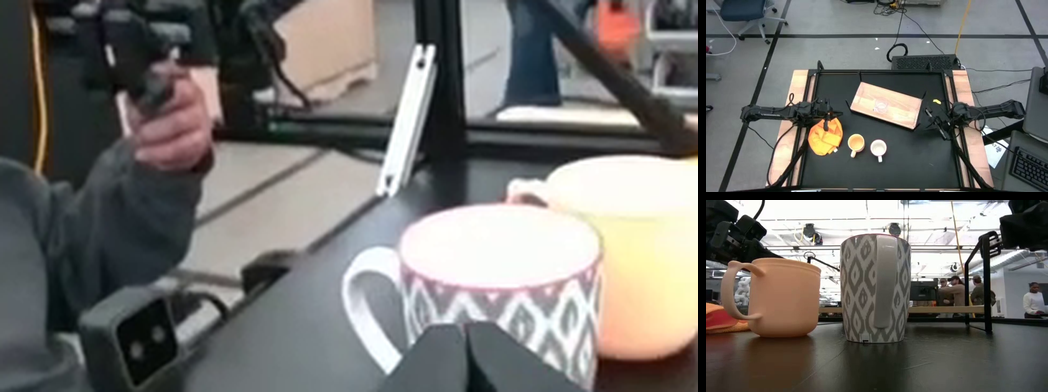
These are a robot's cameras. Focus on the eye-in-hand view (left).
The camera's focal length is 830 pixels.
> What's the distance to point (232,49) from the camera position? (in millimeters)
876
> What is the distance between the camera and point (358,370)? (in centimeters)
45.3
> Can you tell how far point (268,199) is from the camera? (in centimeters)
304.8
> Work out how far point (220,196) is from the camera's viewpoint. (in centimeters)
314.3
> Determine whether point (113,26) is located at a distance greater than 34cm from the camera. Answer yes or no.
Yes.
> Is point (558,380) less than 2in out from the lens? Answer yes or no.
No.
